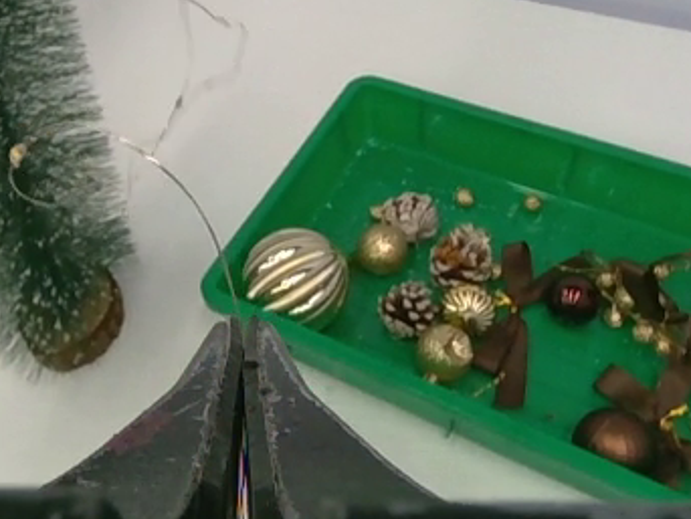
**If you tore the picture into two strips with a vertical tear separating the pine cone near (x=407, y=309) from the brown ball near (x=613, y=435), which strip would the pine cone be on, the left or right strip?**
left

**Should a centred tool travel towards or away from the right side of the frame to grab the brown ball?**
towards

